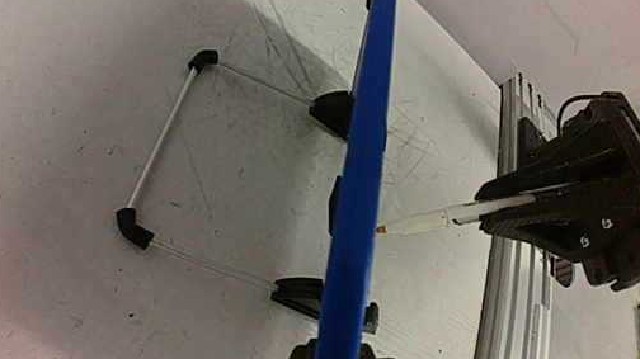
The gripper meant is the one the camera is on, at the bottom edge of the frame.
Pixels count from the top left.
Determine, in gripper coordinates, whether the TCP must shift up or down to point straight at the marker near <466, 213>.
down
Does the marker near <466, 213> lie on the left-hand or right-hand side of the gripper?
right
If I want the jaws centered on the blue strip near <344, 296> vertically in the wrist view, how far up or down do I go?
up: 4.2 cm
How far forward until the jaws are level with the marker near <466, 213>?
9.5 cm
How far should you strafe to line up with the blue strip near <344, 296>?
right: 0.1 cm
